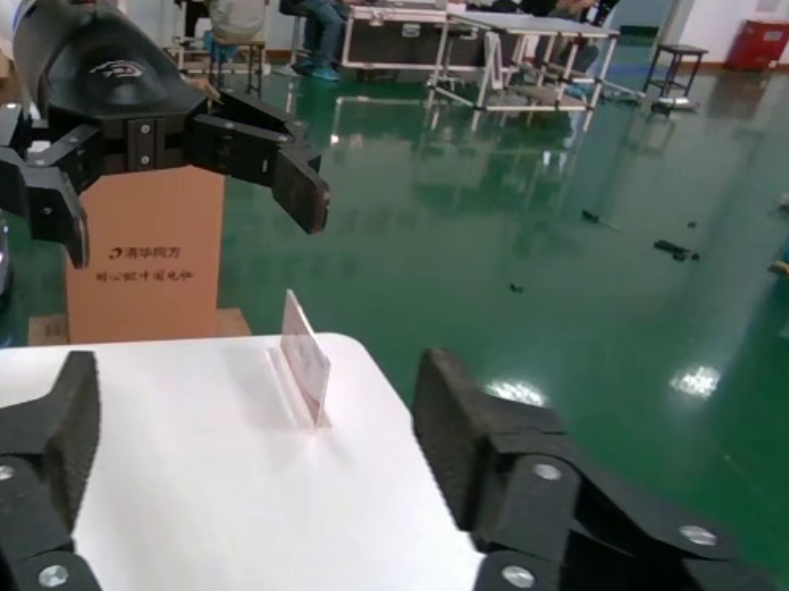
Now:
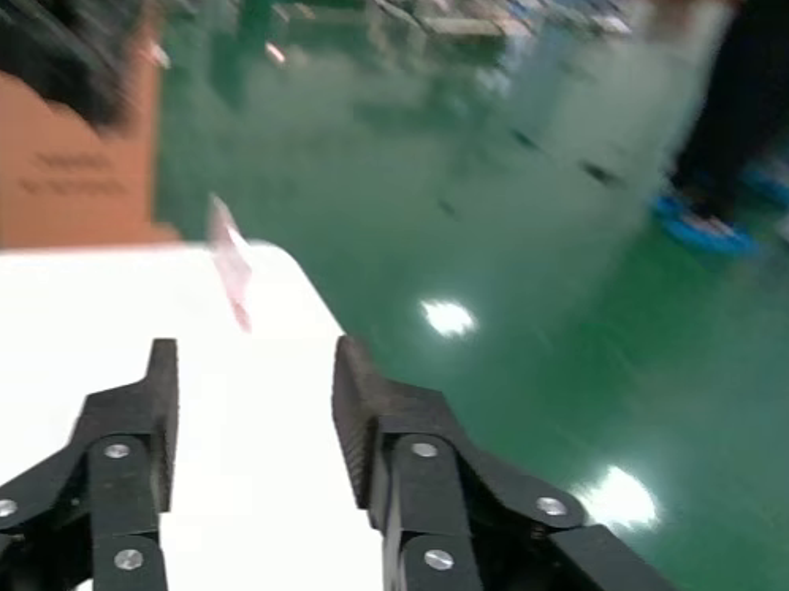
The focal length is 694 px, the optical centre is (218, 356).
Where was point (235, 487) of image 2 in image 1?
[313, 586]
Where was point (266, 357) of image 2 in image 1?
[341, 449]
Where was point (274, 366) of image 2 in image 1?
[350, 459]
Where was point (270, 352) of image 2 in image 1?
[344, 444]
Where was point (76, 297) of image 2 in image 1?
[150, 386]
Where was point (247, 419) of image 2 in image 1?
[324, 514]
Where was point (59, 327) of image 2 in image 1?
[134, 417]
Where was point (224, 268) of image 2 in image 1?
[295, 358]
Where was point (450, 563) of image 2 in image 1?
on the gripper
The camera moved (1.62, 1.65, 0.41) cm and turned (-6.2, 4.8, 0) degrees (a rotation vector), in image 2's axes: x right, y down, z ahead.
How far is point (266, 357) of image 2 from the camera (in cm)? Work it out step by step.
Same point in image 1: (341, 449)
Lens distortion: small
Without the rotation = (341, 449) rotated by (6.2, -4.8, 0) degrees = (281, 373)
Disparity in y = 373 - 357 = 16 px
Pixels from centre = 373 - 356 = 17 px
Depth = (focal length × move down - pixels from centre × move ahead) / disparity = (694 × 1.65 - 17 × 0.41) / 16 = (1145.1 - 6.97) / 16 = 1138.13 / 16 = 71.1 cm
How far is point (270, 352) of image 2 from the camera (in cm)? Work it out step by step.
Same point in image 1: (344, 444)
Lens distortion: small
Without the rotation = (344, 444) rotated by (6.2, -4.8, 0) degrees = (284, 368)
Disparity in y = 368 - 352 = 16 px
Pixels from centre = 368 - 356 = 12 px
Depth = (focal length × move down - pixels from centre × move ahead) / disparity = (694 × 1.65 - 12 × 0.41) / 16 = (1145.1 - 4.92) / 16 = 1140.18 / 16 = 71.3 cm
